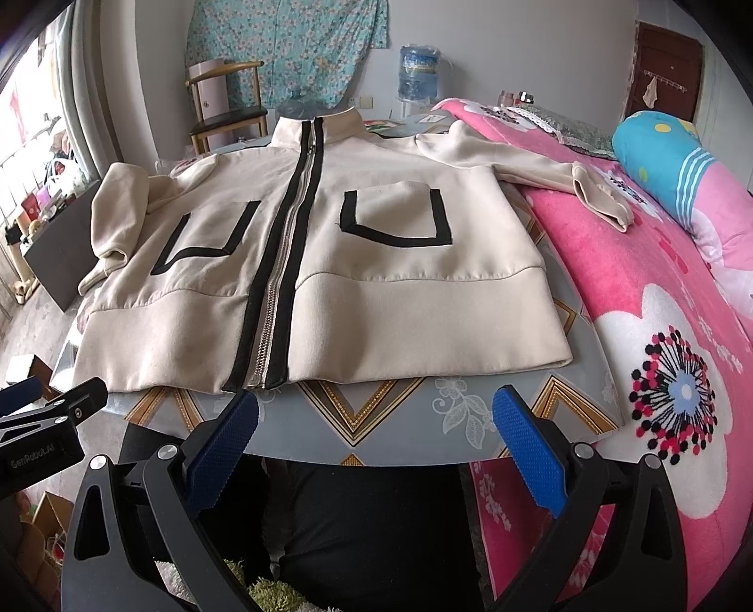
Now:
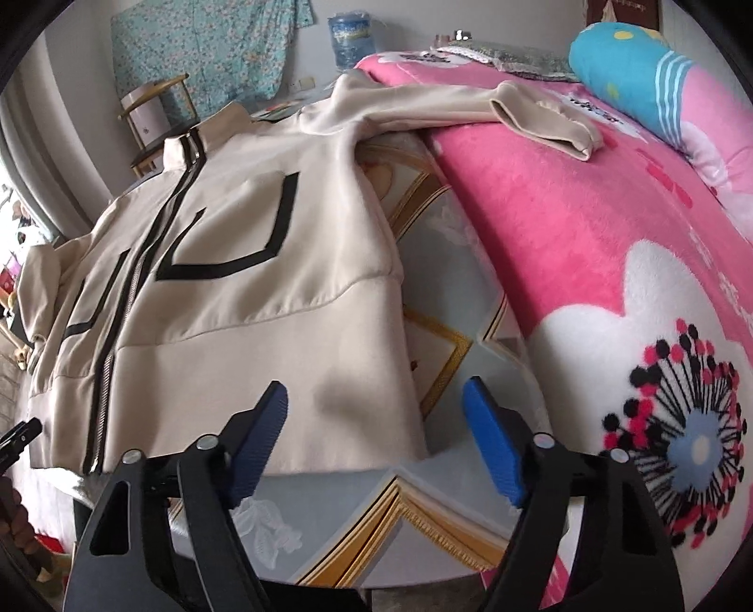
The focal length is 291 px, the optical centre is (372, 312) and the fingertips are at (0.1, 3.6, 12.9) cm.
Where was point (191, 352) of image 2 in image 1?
[400, 291]
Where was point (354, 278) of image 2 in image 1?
[526, 266]
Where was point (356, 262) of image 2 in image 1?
[527, 257]
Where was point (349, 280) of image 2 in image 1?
[523, 266]
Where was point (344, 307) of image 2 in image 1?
[520, 281]
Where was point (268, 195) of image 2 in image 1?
[423, 199]
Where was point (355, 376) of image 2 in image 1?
[535, 318]
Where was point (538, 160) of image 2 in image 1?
[597, 227]
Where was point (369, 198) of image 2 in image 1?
[520, 223]
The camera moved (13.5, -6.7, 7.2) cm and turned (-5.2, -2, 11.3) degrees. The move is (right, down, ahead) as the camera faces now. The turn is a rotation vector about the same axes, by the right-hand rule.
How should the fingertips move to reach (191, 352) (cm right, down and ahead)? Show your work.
Same point in image 1: (400, 291)
Lens distortion: too large to triangulate
Depth by eye ~ 15.3 cm
Right of the camera ~ -11.2 cm
Down from the camera ~ 2.5 cm
From the fingertips = (right, down, depth) - fingertips = (-11.2, 2.5, 15.3) - (0.1, 3.6, 12.9) = (-11.3, -1.1, 2.4) cm
Between the fingers? no
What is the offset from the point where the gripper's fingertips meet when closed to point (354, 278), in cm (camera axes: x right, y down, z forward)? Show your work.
Same point in image 1: (526, 266)
Lens distortion: too large to triangulate
Depth by eye ~ 14.5 cm
Right of the camera = (x - centre x) * depth / focal length = (354 - 372) * 14.5 / 291 = -0.9 cm
Down from the camera = (y - centre y) * depth / focal length = (278 - 312) * 14.5 / 291 = -1.7 cm
From the fingertips = (right, down, depth) - fingertips = (-0.9, -1.7, 14.5) - (0.1, 3.6, 12.9) = (-1.0, -5.3, 1.6) cm
Between the fingers? no
